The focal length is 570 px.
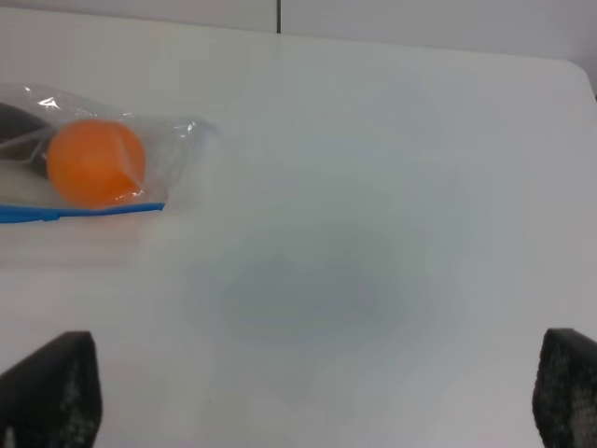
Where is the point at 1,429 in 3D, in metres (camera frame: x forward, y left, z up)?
(0.090, 0.047, -0.032)

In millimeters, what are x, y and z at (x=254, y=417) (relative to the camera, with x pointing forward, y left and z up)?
(419, 34, -141)

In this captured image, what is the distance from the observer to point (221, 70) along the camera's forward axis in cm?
62.1

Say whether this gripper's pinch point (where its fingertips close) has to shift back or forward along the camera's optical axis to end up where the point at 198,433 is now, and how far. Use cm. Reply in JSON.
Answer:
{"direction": "forward", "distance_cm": 28.9}

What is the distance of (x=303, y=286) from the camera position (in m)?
0.478

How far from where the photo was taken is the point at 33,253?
479mm

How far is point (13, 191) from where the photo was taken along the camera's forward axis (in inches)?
19.42

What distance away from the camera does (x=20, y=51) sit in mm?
609

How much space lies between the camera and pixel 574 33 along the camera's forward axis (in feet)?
2.122

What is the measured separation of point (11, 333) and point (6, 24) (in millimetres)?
382

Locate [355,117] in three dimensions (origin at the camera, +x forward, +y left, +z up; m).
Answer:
(0.597, -0.058, 0.113)

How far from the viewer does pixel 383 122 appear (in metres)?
0.595

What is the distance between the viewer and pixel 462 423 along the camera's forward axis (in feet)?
1.406

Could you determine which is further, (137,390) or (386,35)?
(386,35)

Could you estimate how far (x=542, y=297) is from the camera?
488mm

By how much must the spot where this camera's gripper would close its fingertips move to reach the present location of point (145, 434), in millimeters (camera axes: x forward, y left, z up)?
(285, 112, -118)

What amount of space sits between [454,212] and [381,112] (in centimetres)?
14.2

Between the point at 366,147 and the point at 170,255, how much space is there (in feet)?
0.730

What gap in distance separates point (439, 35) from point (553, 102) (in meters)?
0.148

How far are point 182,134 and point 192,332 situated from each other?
20.9 cm

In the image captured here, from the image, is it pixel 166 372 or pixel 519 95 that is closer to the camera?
pixel 166 372

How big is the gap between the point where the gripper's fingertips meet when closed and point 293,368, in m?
0.331

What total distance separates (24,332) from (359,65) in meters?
0.438

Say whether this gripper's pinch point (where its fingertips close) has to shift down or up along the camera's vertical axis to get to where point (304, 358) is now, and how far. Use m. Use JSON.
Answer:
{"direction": "down", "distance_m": 0.075}

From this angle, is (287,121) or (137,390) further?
(287,121)
